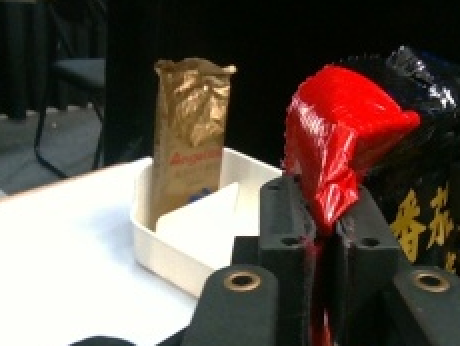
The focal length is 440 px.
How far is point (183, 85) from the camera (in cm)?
38.2
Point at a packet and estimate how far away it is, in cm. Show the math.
Location: (195, 83)
Edge pixels: (191, 200), (195, 58)
Size in pixels = √((195 - 191)² + (200 - 58)²) = 142 px
True size ≈ 13.8 cm
Distance = focal length × true size / size in pixels = 440 × 13.8 / 142 = 42.8 cm
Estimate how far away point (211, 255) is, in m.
0.459
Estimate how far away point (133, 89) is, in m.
1.414
